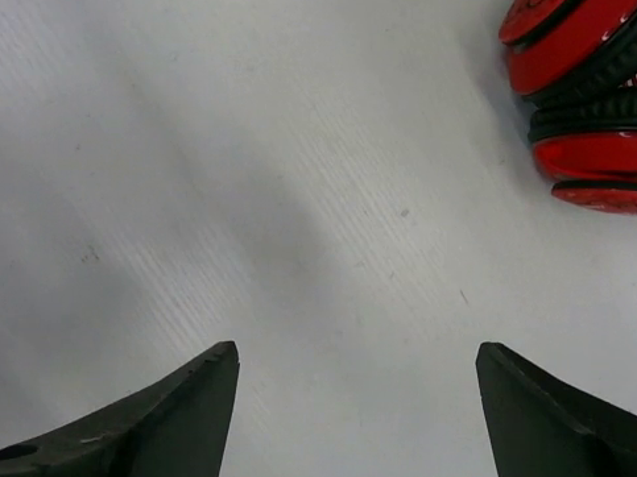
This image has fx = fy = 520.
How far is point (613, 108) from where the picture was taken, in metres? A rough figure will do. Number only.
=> 0.22
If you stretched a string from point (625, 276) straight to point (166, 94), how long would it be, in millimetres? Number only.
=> 287
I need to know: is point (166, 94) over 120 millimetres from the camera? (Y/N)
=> Y
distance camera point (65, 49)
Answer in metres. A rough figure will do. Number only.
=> 0.26
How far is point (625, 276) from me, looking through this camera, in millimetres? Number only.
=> 308
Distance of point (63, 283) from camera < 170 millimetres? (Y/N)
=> N
